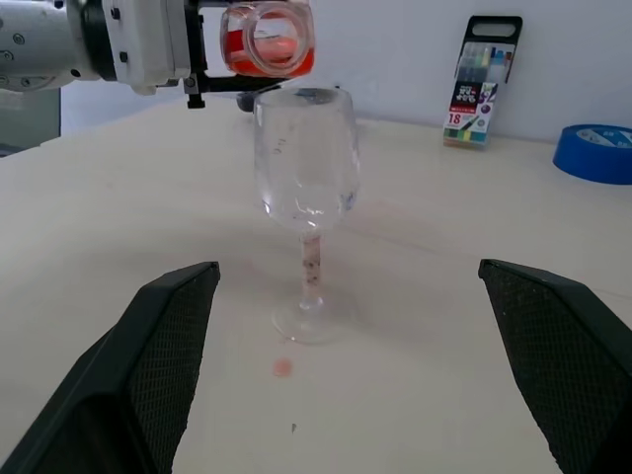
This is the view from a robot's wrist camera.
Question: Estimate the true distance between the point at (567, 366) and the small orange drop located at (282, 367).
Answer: 9.0 inches

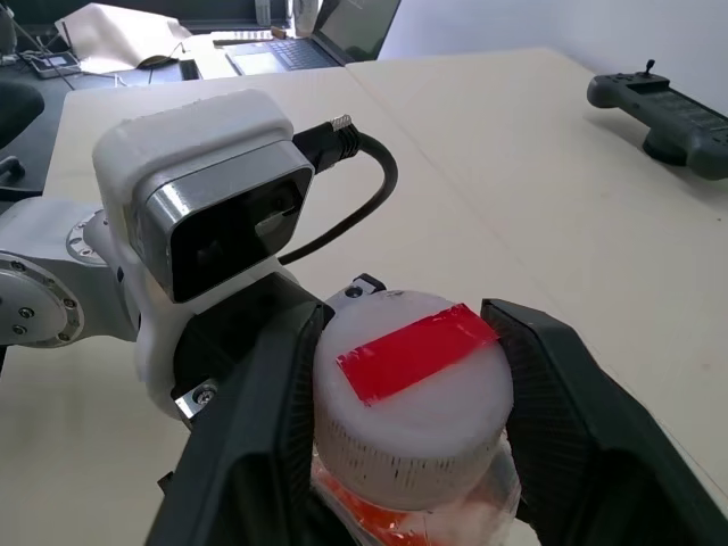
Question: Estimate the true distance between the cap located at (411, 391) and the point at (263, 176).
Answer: 2.5 inches

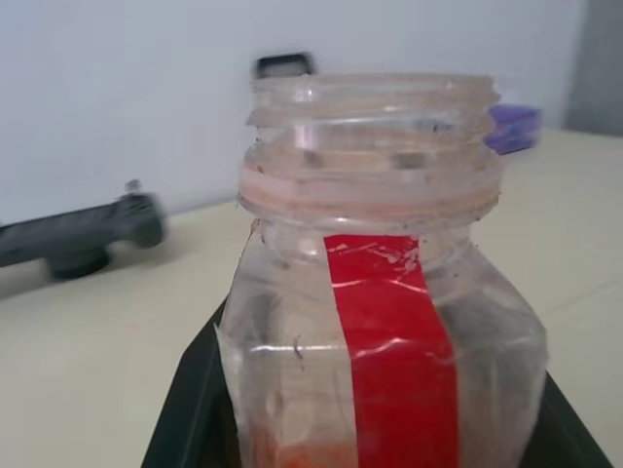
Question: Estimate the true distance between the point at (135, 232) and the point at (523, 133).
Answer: 24.2 inches

